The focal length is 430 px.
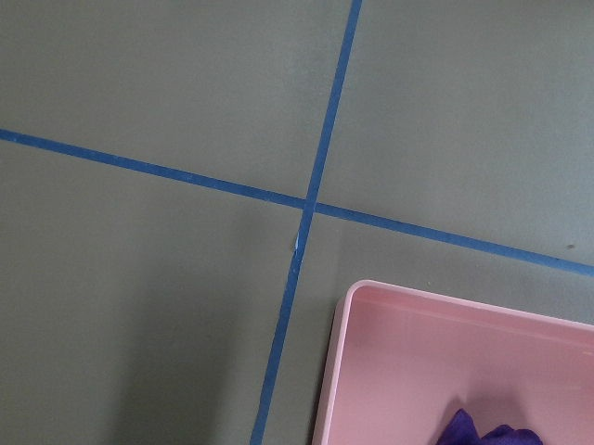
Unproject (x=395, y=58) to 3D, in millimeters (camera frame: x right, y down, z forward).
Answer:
(101, -168, 445)

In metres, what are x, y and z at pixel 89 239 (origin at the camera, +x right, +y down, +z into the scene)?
(-0.191, 0.017, 0.392)

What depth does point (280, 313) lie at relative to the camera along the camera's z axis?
39.0 cm

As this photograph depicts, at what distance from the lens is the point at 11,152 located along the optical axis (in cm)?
40.4

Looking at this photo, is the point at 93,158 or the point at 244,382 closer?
the point at 244,382

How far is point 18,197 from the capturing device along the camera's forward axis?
0.396 meters

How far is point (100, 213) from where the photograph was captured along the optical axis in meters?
0.397

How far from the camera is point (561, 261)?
41.4 cm

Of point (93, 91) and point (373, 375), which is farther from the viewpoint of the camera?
point (93, 91)

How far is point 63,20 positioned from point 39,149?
0.138 m

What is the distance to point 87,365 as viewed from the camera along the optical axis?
14.61 inches

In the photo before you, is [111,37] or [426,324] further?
[111,37]

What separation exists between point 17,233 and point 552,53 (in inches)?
22.23

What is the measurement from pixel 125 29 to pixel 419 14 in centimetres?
30.6

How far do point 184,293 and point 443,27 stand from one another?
1.245ft

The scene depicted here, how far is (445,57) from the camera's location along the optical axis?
1.471ft

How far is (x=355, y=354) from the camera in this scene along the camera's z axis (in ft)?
1.265

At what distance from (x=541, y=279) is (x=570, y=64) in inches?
9.23

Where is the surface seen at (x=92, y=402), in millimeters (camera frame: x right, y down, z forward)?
(-176, 155, 365)

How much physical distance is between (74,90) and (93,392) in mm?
283

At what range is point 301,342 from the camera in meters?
0.386
